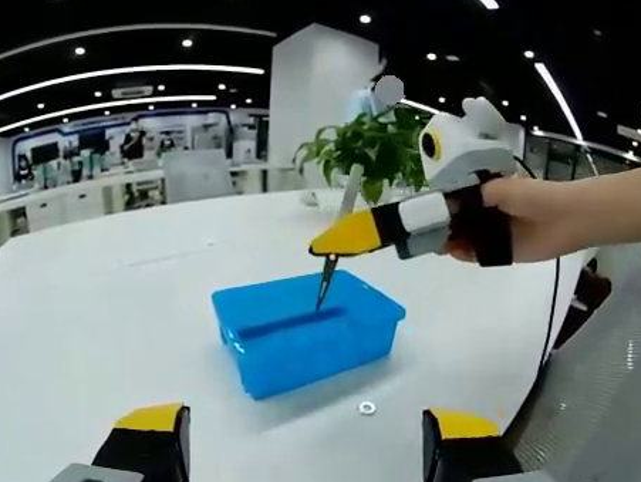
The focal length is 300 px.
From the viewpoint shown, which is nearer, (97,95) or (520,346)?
(520,346)

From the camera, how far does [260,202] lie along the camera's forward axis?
3.480 ft

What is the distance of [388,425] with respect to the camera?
0.204 meters

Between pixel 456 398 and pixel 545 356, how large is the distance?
156mm

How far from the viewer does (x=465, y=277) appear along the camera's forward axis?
49.6 cm

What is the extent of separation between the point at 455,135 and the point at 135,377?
0.358m

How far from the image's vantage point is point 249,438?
0.186m

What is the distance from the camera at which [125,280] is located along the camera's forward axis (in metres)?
0.418

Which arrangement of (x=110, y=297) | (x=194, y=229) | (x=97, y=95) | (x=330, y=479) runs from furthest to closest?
(x=97, y=95) → (x=194, y=229) → (x=110, y=297) → (x=330, y=479)

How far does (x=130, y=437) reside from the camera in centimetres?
6.5

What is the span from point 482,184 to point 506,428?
210mm

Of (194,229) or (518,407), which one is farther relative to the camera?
(194,229)

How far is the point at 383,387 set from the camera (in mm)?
249

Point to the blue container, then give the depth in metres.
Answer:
(302,367), 0.235 metres

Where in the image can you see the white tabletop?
[53, 336]

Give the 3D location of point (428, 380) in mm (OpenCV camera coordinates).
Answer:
(107, 133, 256)

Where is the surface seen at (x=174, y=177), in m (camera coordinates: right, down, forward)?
(-0.846, -0.387, 1.573)

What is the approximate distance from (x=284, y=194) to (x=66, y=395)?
3.639ft

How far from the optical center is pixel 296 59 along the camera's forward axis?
3.079 m
